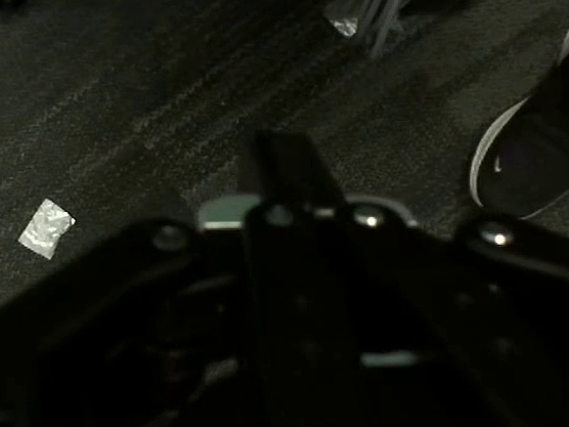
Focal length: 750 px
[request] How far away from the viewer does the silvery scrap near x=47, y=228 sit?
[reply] Maybe 92.1 cm.
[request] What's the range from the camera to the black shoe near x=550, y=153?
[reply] Roughly 90.4 cm.
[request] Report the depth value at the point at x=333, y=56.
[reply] 92.8 cm.
